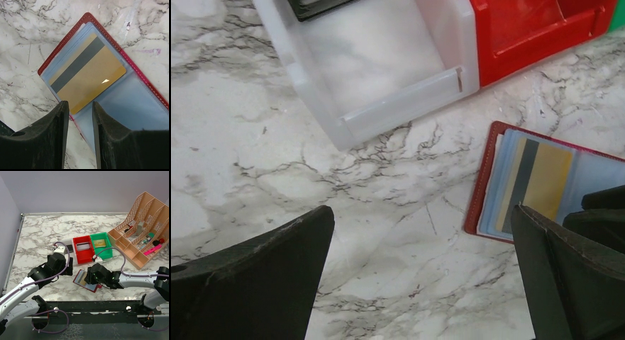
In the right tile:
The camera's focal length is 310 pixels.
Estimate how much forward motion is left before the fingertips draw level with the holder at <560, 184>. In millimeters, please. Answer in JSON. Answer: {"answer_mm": 92}
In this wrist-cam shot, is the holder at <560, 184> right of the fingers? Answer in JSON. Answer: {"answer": true}
